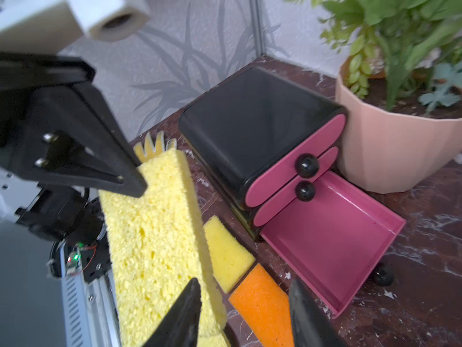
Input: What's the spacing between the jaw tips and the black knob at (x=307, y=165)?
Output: 178 mm.
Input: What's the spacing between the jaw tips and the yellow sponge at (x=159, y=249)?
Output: 70 mm.
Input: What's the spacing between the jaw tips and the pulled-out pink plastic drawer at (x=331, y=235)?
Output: 285 mm.
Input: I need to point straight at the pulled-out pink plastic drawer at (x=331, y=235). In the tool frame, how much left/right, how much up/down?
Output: Right by 148 mm / down by 147 mm.
